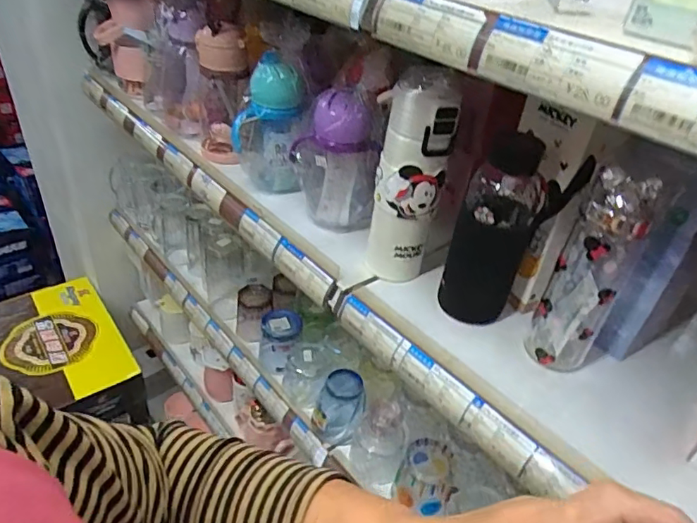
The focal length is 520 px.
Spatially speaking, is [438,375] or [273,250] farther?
[273,250]

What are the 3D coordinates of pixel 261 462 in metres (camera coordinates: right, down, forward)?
(-0.061, 0.141, 0.365)

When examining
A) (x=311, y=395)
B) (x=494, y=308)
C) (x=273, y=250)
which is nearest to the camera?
(x=494, y=308)

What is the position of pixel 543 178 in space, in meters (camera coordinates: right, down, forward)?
(0.188, -0.080, 0.504)

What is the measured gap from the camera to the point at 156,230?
1093 millimetres

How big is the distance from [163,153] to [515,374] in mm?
618

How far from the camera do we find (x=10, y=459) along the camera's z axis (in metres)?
0.21

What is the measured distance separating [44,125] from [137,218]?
465mm

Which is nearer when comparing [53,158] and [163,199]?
[163,199]

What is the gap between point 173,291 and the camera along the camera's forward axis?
1.02 meters

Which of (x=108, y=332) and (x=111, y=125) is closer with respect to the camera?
(x=111, y=125)

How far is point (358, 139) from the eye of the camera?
61.0 centimetres

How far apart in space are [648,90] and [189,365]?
119.1 centimetres

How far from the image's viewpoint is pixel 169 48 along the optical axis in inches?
31.33

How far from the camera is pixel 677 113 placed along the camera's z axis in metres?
0.27

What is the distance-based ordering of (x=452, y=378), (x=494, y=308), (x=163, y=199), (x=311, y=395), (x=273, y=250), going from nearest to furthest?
(x=452, y=378) < (x=494, y=308) < (x=273, y=250) < (x=311, y=395) < (x=163, y=199)

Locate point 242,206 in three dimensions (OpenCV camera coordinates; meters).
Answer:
(-0.141, -0.072, 0.691)

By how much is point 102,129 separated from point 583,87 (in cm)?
106.9

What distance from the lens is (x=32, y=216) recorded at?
6.416 ft

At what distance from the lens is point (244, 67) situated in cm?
69.4

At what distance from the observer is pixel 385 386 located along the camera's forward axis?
2.518 feet

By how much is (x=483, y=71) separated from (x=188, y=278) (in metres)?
0.81

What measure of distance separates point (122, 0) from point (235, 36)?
1.021 feet
